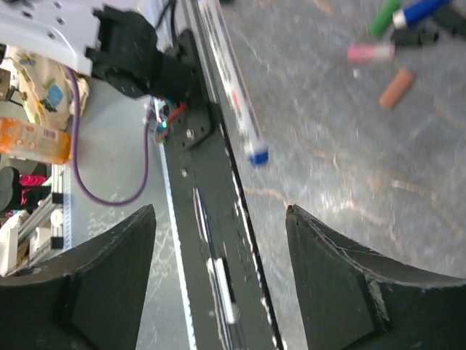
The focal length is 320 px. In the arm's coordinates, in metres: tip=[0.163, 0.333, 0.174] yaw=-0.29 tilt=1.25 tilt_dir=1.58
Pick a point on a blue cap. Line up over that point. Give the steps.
Blue cap: pixel (258, 158)
Going straight down, the gripper lands at: (354, 231)
Gap right in the image ≈ 0.011 m (measured parallel to the ground, though from here the point appears left of the landing spot)
Gap up in the image ≈ 0.027 m
Image right, in the arm's axes = (cos(yaw), sin(yaw)) = (cos(-0.29), sin(-0.29)) = (0.958, -0.286)
Image up, in the arm's axes = (-sin(yaw), cos(yaw)) = (0.286, 0.958)
Move = gap right * image right + gap up * image up = 0.011 * (0.958, -0.286) + 0.027 * (0.286, 0.958) = (0.018, 0.023) m
Target = tip + move = (0.163, 0.333) + (0.018, 0.023) = (0.181, 0.356) m
Distance to move = sqrt(0.018^2 + 0.023^2) = 0.029 m
Lined up before moving (within 0.02 m)? 0.029 >= 0.02, so no
